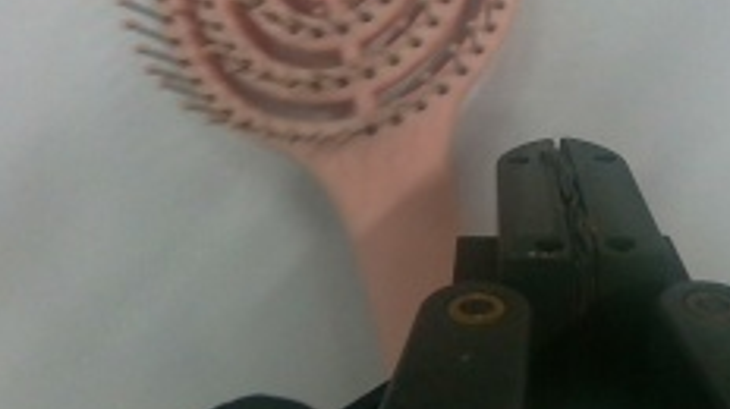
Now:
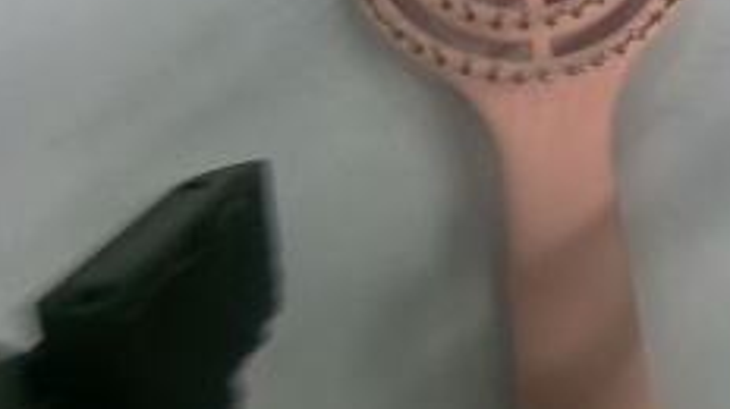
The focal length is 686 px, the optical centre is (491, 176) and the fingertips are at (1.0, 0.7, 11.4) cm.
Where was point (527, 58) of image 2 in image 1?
[351, 114]
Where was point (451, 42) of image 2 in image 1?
[276, 110]
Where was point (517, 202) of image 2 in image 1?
[362, 251]
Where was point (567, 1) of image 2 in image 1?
[384, 50]
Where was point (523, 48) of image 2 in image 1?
[347, 106]
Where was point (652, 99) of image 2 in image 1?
[517, 111]
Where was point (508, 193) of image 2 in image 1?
[353, 245]
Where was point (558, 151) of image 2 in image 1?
[394, 198]
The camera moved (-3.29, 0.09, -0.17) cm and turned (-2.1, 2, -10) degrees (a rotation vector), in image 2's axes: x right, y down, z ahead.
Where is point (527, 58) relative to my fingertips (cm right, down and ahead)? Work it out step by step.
Match in image 1: (351, 114)
Lens distortion: small
Without the rotation = (351, 114) rotated by (2.1, -2, 10) degrees = (341, 62)
Disparity in x = 341 - 527 = -186 px
Pixels from centre = 341 - 491 = -150 px
Depth = (focal length × move right - pixels from centre × move ahead) / disparity = (686 × (-3.29) - (-150) × (-0.17)) / (-186) = (-2256.94 - 25.5) / (-186) = -2282.44 / (-186) = 12.3 cm
Right of the camera = (x - centre x) × depth / focal length = (527 - 491) × 12.3 / 686 = 0.6 cm
Down from the camera = (y - centre y) × depth / focal length = (58 - 176) × 12.3 / 686 = -2.1 cm
From the fingertips = (right, down, depth) - fingertips = (0.6, -2.1, 12.3) - (1.0, 0.7, 11.4) = (-0.4, -2.8, 0.9) cm
Between the fingers? no
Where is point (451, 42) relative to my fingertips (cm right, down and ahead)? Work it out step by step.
Match in image 1: (276, 110)
Lens distortion: small
Without the rotation = (276, 110) rotated by (2.1, -2, 10) degrees = (266, 45)
Disparity in x = 266 - 451 = -185 px
Pixels from centre = 266 - 491 = -225 px
Depth = (focal length × move right - pixels from centre × move ahead) / disparity = (686 × (-3.29) - (-225) × (-0.17)) / (-185) = (-2256.94 - 38.25) / (-185) = -2295.19 / (-185) = 12.4 cm
Right of the camera = (x - centre x) × depth / focal length = (451 - 491) × 12.4 / 686 = -0.7 cm
Down from the camera = (y - centre y) × depth / focal length = (42 - 176) × 12.4 / 686 = -2.4 cm
From the fingertips = (right, down, depth) - fingertips = (-0.7, -2.4, 12.4) - (1.0, 0.7, 11.4) = (-1.7, -3.1, 1.0) cm
Between the fingers? no
